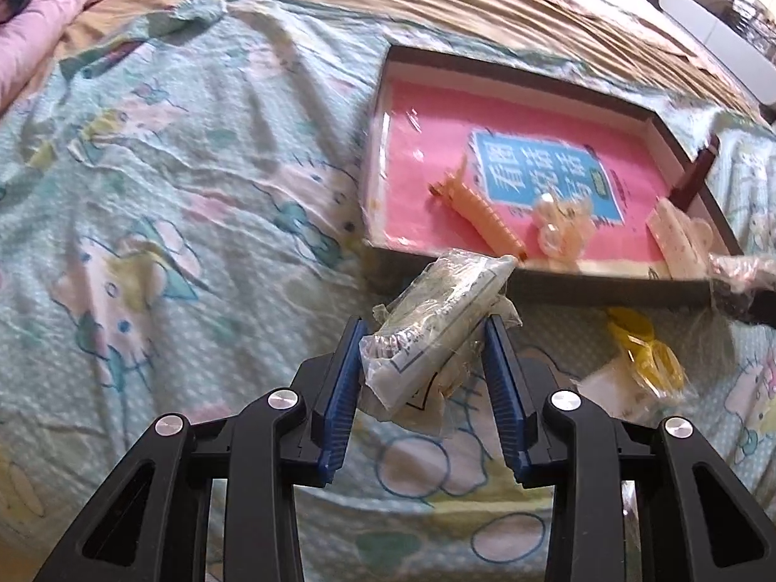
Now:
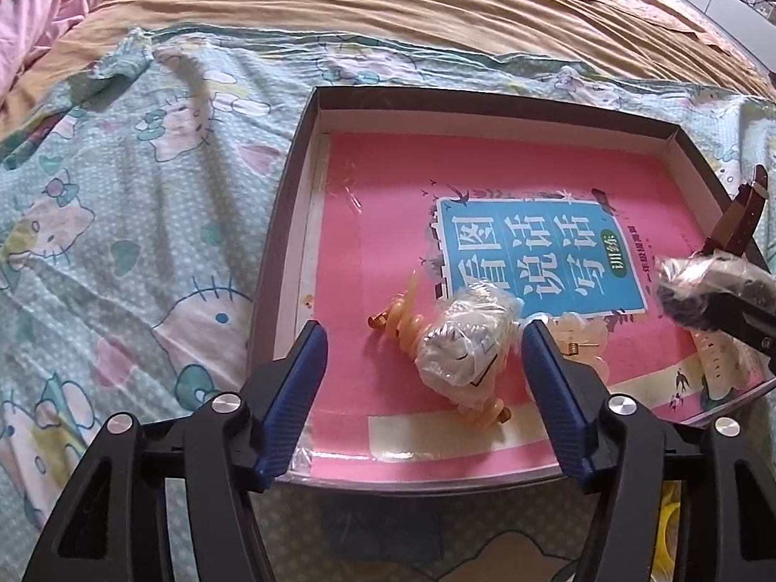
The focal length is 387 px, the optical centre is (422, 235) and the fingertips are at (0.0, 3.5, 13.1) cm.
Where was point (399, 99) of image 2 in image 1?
[448, 63]
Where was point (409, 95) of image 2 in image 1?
[457, 61]
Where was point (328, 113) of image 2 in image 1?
[395, 65]
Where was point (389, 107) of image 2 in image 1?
[441, 67]
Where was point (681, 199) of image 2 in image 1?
[653, 165]
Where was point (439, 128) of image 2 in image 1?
[474, 88]
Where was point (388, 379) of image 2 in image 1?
[441, 227]
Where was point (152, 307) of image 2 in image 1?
[252, 169]
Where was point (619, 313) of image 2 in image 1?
[602, 219]
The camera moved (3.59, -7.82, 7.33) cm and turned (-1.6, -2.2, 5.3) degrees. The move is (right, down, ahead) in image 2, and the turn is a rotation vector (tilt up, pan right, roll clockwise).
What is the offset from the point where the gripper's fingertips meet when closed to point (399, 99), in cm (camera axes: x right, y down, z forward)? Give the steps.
In image 1: (448, 63)
Lens distortion: too large to triangulate
Depth: about 24.9 cm
Right of the camera: about -1.5 cm
Down from the camera: about -9.2 cm
Offset = (right, down, depth) - fingertips = (-1.5, -9.2, 24.9) - (0.0, 3.5, 13.1) = (-1.5, -12.7, 11.8) cm
Between the fingers? no
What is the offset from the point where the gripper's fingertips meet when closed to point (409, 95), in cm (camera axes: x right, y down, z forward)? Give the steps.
In image 1: (457, 61)
Lens distortion: too large to triangulate
Depth: about 24.8 cm
Right of the camera: about -0.8 cm
Down from the camera: about -9.4 cm
Offset = (right, down, depth) - fingertips = (-0.8, -9.4, 24.8) - (0.0, 3.5, 13.1) = (-0.8, -12.9, 11.7) cm
Between the fingers? no
